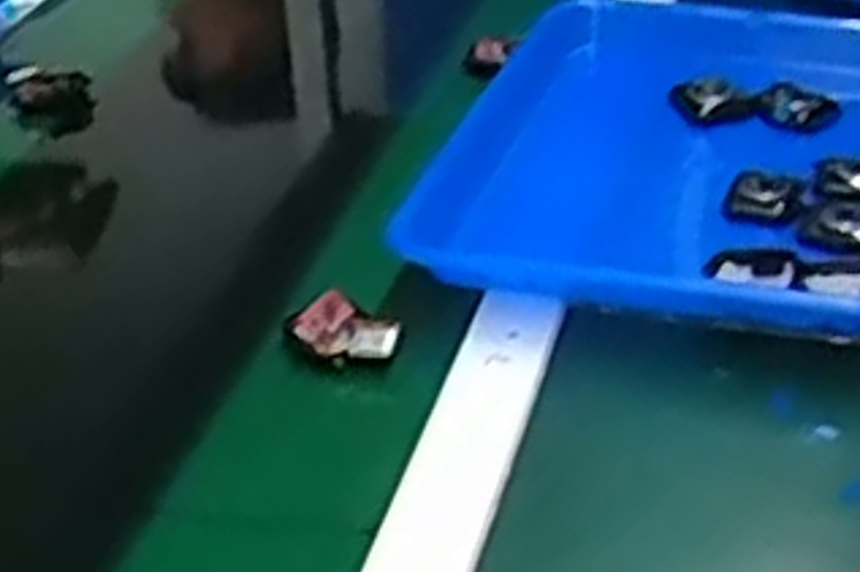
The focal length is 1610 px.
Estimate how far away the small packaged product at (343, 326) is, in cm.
75.7
